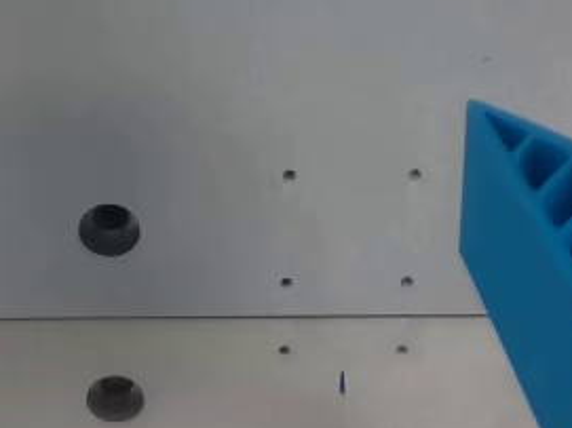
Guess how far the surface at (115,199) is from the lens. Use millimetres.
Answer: 369 millimetres
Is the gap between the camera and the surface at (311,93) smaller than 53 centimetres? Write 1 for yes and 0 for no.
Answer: 1
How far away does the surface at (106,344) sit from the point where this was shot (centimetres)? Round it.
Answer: 39 centimetres
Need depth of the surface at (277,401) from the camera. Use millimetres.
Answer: 408 millimetres
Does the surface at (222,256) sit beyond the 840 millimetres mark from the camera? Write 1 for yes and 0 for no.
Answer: 0
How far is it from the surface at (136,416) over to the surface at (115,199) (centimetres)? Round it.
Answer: 8 centimetres
